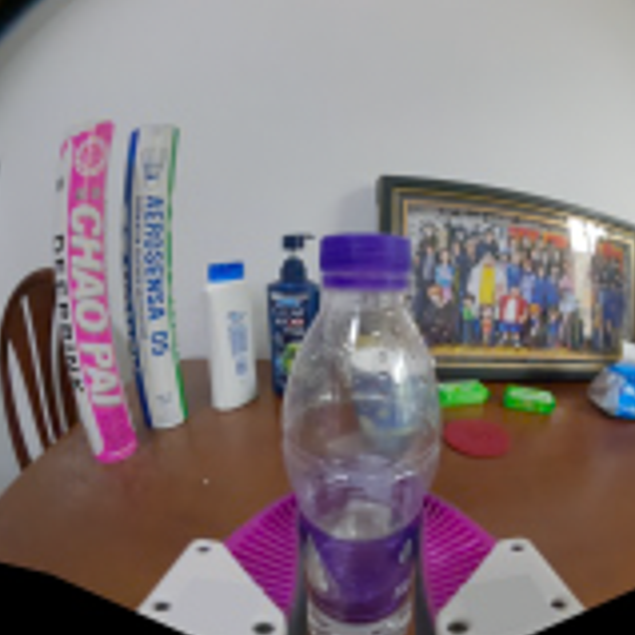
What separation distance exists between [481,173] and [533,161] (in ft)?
0.426

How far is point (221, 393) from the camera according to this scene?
471 millimetres

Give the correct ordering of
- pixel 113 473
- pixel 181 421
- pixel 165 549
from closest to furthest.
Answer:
pixel 165 549 → pixel 113 473 → pixel 181 421

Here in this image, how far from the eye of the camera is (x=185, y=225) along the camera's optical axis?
0.643m

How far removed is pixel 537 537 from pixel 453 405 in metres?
0.269

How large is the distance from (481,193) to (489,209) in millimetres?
35

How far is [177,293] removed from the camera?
669 mm

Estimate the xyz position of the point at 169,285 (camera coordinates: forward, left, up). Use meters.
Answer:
(0.402, 0.182, 0.043)

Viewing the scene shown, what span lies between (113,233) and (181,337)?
0.288 metres

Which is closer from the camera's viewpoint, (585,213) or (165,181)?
(165,181)

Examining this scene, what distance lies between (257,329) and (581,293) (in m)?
0.636

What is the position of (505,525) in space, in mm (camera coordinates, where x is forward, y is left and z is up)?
(238, -165, -184)

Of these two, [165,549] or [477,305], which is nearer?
[165,549]

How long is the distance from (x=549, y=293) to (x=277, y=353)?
490mm

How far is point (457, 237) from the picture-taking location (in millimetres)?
554

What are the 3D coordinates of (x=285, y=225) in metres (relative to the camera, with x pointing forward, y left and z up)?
(0.628, 0.061, 0.170)

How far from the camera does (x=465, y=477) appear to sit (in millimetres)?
315

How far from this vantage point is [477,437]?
0.387 meters

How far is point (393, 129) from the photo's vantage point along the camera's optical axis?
0.579 meters

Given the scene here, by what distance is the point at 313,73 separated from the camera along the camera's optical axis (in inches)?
22.36

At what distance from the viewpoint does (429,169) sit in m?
0.585

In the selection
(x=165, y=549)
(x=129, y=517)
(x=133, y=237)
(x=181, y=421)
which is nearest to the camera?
(x=165, y=549)
